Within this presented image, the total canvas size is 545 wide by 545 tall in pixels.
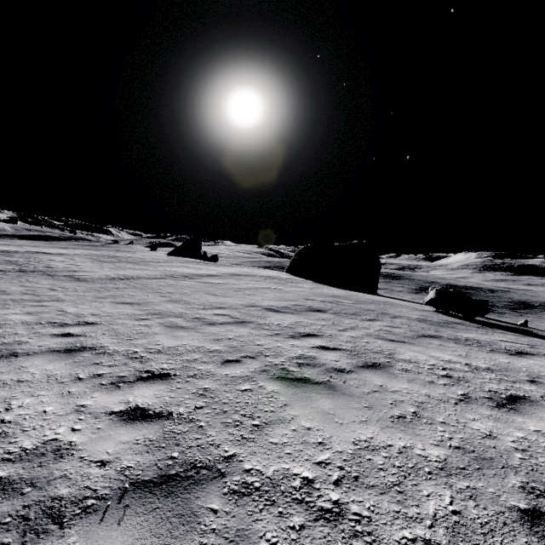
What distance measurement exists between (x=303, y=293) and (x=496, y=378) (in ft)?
36.1

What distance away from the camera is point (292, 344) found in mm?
6383

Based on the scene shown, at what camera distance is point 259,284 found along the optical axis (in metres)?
18.4

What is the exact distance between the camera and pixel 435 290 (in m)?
15.1

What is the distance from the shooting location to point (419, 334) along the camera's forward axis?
8.52 metres

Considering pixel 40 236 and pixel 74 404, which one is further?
pixel 40 236

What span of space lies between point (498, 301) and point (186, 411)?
78.2 metres

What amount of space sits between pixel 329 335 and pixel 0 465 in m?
6.31

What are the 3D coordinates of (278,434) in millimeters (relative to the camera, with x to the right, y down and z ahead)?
(63, 1838, 3088)

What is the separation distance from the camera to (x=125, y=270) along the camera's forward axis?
22641mm

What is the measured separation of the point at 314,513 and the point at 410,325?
881 cm

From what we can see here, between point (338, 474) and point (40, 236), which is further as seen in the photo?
point (40, 236)

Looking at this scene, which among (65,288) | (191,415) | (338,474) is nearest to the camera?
(338,474)

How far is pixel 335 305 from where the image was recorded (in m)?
12.9

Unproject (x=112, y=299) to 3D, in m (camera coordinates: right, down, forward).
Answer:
(-6.29, 1.06, 10.73)

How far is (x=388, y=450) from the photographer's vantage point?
297 cm

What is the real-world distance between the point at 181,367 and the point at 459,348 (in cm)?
704

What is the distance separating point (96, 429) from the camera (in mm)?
2947

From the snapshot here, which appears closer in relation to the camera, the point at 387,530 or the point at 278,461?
the point at 387,530

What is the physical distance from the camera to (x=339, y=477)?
2551mm

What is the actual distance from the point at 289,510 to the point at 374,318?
9093mm

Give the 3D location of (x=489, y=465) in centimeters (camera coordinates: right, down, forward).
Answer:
(227, 202, 286)

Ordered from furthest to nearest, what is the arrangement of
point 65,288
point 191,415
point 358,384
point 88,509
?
point 65,288 → point 358,384 → point 191,415 → point 88,509
